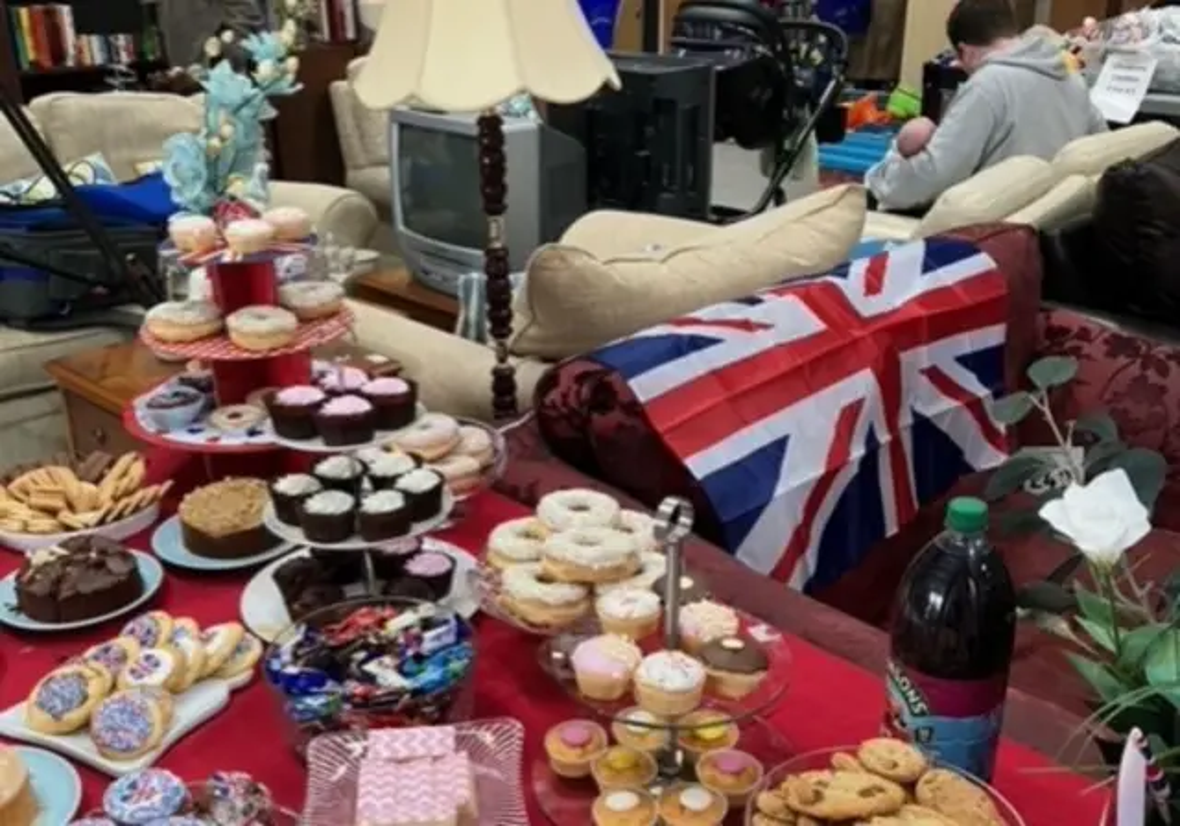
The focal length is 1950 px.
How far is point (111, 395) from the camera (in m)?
3.280
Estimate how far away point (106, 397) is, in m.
3.290
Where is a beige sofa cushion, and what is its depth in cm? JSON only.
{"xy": [670, 268], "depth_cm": 308.9}
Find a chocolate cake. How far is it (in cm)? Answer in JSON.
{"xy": [78, 579], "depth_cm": 236.9}
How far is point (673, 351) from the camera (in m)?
2.803
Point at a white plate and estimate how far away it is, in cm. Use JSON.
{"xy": [275, 609], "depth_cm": 237.7}
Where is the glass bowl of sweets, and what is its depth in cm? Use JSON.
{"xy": [371, 668], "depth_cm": 213.6}
